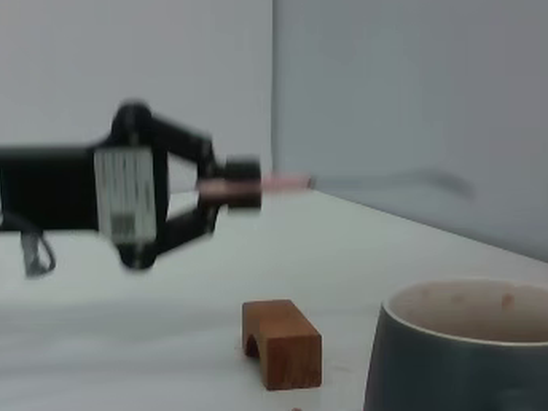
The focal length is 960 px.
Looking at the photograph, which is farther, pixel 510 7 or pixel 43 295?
pixel 510 7

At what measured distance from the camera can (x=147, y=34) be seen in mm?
947

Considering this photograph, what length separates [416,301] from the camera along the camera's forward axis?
1.269ft

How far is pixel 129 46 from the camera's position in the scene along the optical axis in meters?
0.942

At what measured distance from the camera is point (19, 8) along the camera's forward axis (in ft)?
2.902

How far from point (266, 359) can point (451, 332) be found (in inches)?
5.14

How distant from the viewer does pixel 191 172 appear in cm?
100.4

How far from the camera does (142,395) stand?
0.496m

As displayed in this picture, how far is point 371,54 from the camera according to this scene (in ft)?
2.913

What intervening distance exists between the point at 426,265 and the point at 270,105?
34.7 cm

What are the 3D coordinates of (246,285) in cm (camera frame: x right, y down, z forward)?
(-2.0, 5.7, 68.4)

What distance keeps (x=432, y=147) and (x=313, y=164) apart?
181 millimetres

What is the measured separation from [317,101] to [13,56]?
0.984 ft

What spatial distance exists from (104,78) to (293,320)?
489 mm

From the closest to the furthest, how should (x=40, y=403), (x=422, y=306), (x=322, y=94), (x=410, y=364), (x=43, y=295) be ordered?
(x=410, y=364) < (x=422, y=306) < (x=40, y=403) < (x=43, y=295) < (x=322, y=94)

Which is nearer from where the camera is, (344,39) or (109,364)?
(109,364)

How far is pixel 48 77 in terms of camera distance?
2.987 ft

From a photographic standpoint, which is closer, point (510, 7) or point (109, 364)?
point (109, 364)

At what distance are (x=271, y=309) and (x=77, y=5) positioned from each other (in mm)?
482

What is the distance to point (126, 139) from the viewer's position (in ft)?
1.592

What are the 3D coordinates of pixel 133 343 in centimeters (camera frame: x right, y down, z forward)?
(-8.4, 8.2, 57.1)

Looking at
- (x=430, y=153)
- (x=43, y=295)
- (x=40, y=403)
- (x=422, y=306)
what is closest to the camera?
(x=422, y=306)

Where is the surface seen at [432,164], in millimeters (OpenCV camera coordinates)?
(135, -35, 841)
